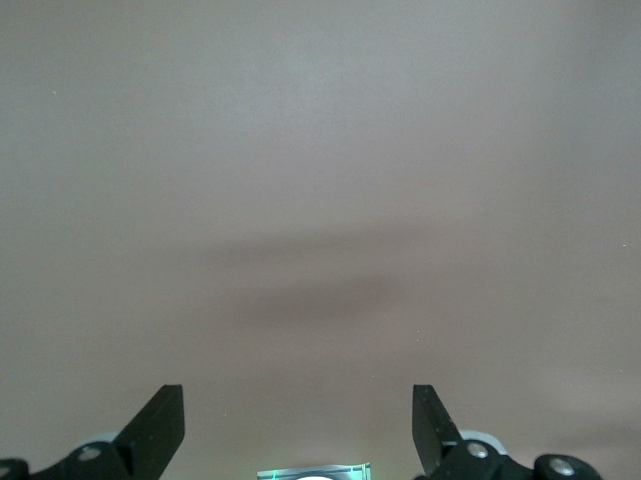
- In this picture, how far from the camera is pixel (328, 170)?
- 545 mm
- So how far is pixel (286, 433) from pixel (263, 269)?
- 292 mm
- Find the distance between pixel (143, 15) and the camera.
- 488 mm
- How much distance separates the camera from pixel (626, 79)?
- 528 mm
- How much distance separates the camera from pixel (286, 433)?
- 651 mm
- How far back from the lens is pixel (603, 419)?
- 664 mm
